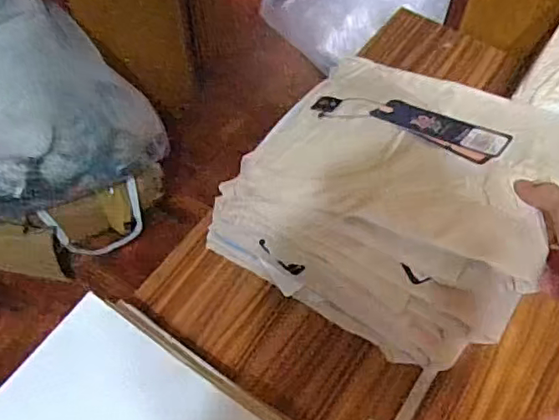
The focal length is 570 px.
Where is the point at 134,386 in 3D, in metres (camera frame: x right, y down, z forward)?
(-0.119, 0.144, 0.472)

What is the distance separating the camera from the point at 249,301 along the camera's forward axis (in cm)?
58.8

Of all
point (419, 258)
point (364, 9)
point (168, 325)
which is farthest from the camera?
point (364, 9)

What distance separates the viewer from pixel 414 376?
549mm

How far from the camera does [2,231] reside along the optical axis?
1.267m

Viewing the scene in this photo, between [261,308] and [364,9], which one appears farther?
[364,9]

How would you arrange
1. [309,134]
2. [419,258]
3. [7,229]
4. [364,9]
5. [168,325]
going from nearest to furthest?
1. [419,258]
2. [309,134]
3. [168,325]
4. [7,229]
5. [364,9]

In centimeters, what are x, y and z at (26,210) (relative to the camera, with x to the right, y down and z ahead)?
(-55.2, 0.1, 126.4)

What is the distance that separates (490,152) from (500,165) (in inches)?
0.61

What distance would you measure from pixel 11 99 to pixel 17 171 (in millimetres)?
145

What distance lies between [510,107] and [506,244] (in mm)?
174

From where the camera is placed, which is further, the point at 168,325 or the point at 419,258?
the point at 168,325

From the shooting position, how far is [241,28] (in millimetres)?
1780

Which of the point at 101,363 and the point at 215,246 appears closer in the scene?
the point at 101,363

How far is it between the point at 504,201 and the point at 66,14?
0.984 m

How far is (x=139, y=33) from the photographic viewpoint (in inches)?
58.92

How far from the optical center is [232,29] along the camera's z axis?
69.17 inches

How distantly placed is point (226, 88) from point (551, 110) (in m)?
1.326

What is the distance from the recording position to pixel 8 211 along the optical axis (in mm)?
1232

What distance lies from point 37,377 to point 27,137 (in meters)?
0.785

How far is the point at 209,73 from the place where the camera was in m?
1.705

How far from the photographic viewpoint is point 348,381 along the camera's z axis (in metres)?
0.549

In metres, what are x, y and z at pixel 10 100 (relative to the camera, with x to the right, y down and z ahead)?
(-0.518, -0.210, 1.118)
